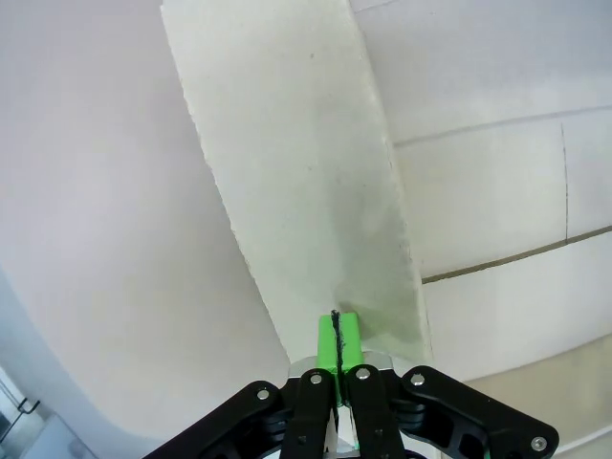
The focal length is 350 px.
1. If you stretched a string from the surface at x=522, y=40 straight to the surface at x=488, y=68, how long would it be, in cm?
3.3
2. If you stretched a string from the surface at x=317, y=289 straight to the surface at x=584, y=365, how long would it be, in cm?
28.1
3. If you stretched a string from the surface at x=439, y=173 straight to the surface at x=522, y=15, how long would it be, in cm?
12.1
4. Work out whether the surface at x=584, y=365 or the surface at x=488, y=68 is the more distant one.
surface at x=584, y=365
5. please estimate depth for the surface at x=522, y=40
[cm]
15.9
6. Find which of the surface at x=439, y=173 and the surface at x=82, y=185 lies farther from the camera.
surface at x=82, y=185
